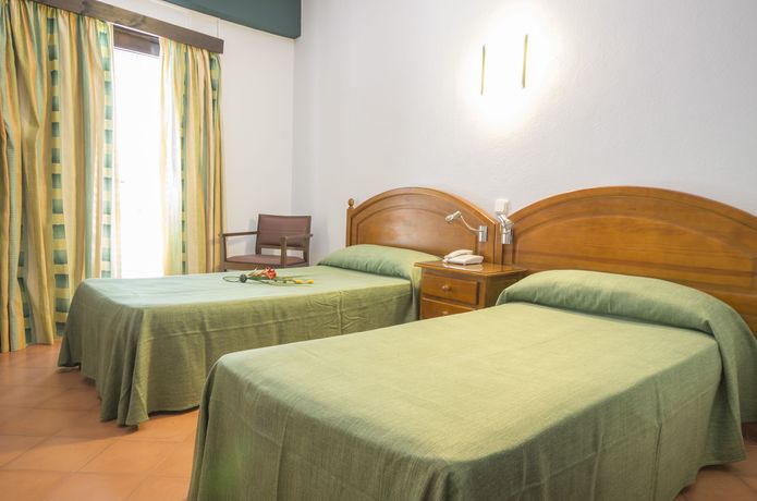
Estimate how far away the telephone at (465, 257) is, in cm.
324.2
